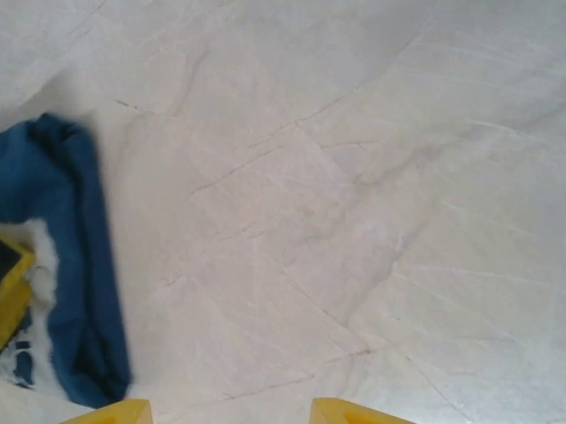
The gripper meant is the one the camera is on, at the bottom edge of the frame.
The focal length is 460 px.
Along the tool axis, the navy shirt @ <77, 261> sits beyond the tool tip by 0.207 meters.
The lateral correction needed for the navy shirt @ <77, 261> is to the left.
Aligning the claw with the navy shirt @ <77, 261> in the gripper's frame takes 0.101 meters to the left and 0.071 meters down.
